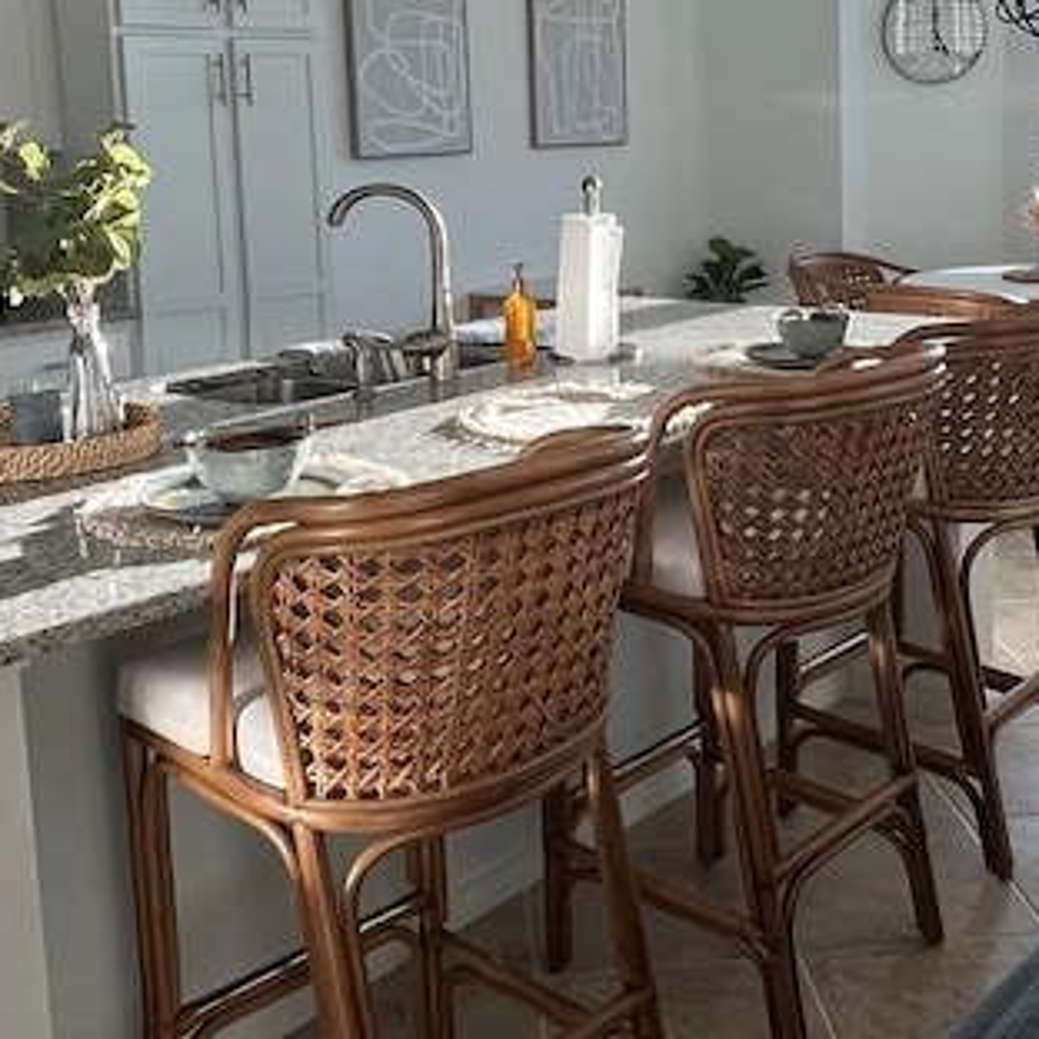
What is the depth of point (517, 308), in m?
2.88
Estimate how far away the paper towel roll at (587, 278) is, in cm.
286.5
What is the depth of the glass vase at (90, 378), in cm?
216.8
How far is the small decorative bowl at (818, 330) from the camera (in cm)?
270.1
